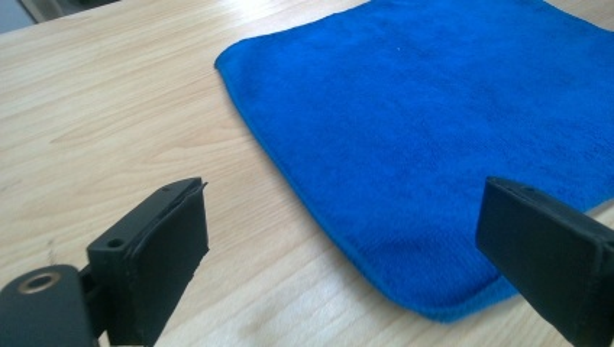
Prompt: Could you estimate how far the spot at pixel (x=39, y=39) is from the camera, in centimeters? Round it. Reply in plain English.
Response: The z-distance from the camera to the spot at pixel (x=39, y=39) is 29 cm.

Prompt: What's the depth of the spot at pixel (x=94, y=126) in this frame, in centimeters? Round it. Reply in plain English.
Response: The z-distance from the camera to the spot at pixel (x=94, y=126) is 22 cm.

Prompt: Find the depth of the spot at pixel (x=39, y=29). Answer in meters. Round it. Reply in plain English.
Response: The distance between the lens and the spot at pixel (x=39, y=29) is 0.30 m.

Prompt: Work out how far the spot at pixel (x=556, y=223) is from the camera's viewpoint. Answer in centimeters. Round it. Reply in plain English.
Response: Measured from the camera, the spot at pixel (x=556, y=223) is 7 cm away.

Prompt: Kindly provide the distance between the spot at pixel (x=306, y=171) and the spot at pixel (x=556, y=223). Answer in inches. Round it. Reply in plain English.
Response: The straight-line distance between the spot at pixel (x=306, y=171) and the spot at pixel (x=556, y=223) is 5 in.

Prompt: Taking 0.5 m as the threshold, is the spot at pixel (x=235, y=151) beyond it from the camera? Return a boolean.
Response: false

